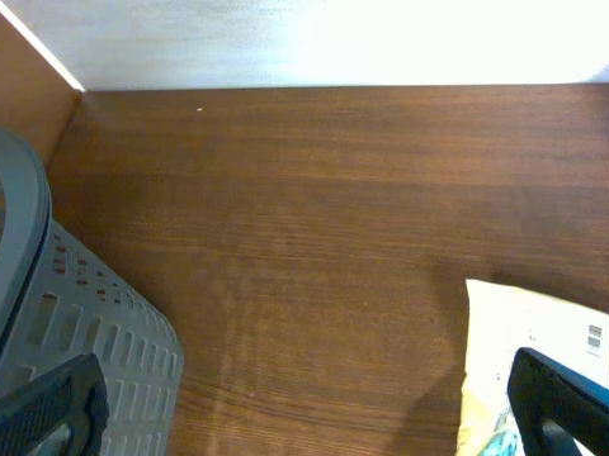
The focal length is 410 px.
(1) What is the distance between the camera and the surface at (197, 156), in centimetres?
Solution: 55.6 cm
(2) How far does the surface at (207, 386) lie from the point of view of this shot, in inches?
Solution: 16.5 in
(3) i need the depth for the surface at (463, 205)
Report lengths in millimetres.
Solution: 458 mm
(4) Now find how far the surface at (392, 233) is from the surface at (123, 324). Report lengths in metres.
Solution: 0.286 m
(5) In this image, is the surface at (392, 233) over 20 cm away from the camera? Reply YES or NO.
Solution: YES
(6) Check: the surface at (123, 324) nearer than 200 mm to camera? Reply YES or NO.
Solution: NO
